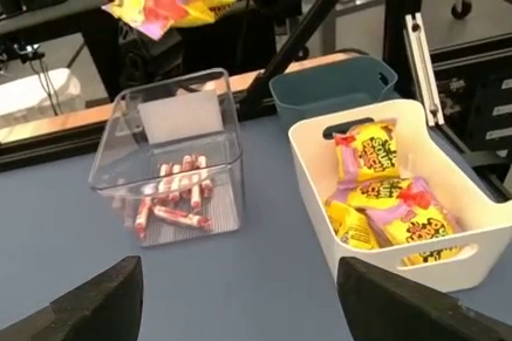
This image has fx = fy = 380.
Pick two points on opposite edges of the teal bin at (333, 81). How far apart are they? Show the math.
True size ≈ 15.8 cm
Edge pixels: (274, 103), (392, 70)
Size in the image = √((392 − 274)² + (103 − 70)²) = 123 px
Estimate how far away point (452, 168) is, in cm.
34.0
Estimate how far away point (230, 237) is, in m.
0.422
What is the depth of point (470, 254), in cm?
27.8
